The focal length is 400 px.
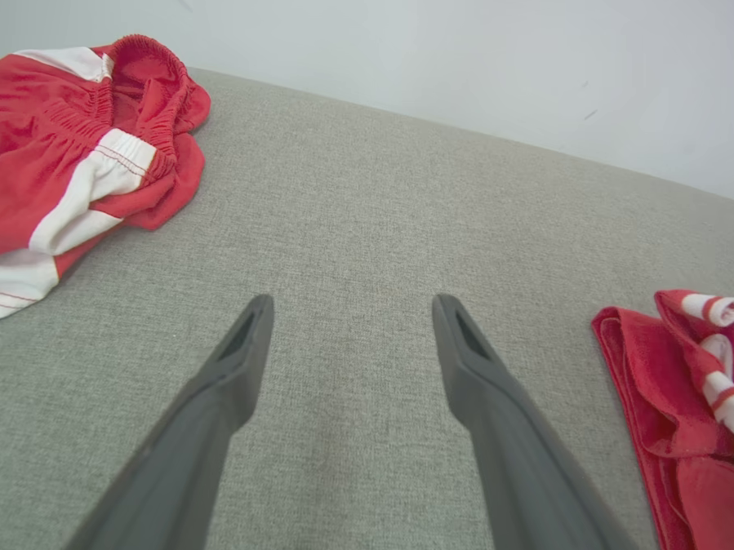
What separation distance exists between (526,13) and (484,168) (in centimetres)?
28.9

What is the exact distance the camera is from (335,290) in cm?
21.5

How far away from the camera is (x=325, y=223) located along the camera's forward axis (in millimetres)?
247

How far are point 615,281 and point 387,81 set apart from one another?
0.42 m

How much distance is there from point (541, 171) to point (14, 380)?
40.4 centimetres

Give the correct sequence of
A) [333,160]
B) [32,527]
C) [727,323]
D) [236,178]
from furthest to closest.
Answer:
[333,160] > [236,178] > [727,323] > [32,527]

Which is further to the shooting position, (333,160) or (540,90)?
(540,90)

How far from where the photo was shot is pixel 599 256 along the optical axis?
0.29m

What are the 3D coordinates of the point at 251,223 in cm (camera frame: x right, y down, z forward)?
(-7.0, -3.0, 23.4)

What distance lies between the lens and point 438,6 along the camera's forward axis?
48.3cm

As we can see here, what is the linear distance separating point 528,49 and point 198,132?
45.1cm

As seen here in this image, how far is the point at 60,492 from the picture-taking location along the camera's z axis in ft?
0.45

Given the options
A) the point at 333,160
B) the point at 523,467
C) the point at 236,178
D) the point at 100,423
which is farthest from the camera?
the point at 333,160

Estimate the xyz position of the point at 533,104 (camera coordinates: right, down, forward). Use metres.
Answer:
(0.239, -0.245, 0.571)

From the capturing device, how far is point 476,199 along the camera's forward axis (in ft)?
0.99

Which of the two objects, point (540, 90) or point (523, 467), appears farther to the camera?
point (540, 90)

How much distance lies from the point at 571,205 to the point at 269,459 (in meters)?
0.30

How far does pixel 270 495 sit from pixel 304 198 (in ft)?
0.57

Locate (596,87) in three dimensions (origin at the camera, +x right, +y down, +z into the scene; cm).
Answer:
(32.0, -26.2, 55.1)

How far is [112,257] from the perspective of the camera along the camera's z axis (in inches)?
7.80

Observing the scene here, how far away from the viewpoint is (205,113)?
0.29 m

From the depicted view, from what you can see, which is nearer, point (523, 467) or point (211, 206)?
point (523, 467)

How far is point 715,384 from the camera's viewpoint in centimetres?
18.2
